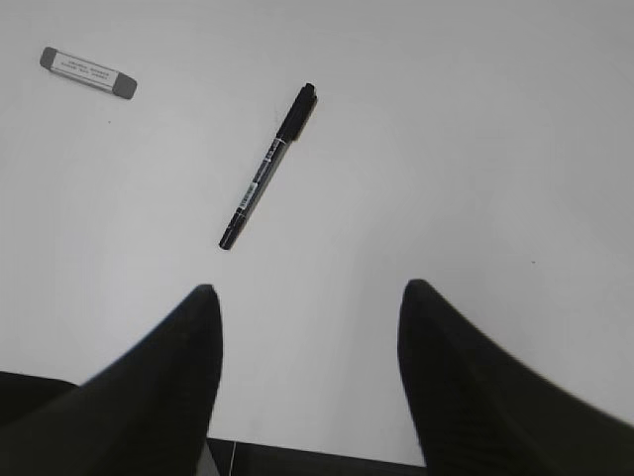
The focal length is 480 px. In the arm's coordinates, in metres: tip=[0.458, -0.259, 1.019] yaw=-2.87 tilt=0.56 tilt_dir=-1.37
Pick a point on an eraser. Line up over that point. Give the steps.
Eraser: pixel (86, 71)
Spot straight below the gripper: (294, 297)
Offset right in the picture ≈ -0.148 m
Offset up in the picture ≈ 0.163 m
Picture right, in the arm's axes = (cos(yaw), sin(yaw)) = (cos(-2.87), sin(-2.87)) = (-0.963, -0.268)
Picture up, in the arm's axes = (-sin(yaw), cos(yaw)) = (0.268, -0.963)
Move = offset right · picture right + offset up · picture up = -0.148 · (-0.963, -0.268) + 0.163 · (0.268, -0.963) = (0.186, -0.117) m
Target = tip + move = (0.458, -0.259) + (0.186, -0.117) = (0.644, -0.376) m
Length of the move = √(0.186² + (-0.117)²) = 0.220 m
Lined up before moving (within 0.02 m)? 0.220 ≥ 0.02, so no
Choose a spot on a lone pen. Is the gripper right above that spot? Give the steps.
Lone pen: pixel (266, 166)
Spot straight below the gripper: (294, 297)
Offset right in the picture ≈ -0.020 m
Offset up in the picture ≈ 0.096 m
Picture right, in the arm's axes = (cos(yaw), sin(yaw)) = (cos(-2.87), sin(-2.87)) = (-0.963, -0.268)
Picture up, in the arm's axes = (-sin(yaw), cos(yaw)) = (0.268, -0.963)
Move = offset right · picture right + offset up · picture up = -0.020 · (-0.963, -0.268) + 0.096 · (0.268, -0.963) = (0.045, -0.087) m
Target = tip + move = (0.458, -0.259) + (0.045, -0.087) = (0.503, -0.346) m
Length of the move = √(0.045² + (-0.087)²) = 0.098 m
Lined up (within 0.02 m)? 0.098 ≥ 0.02, so no
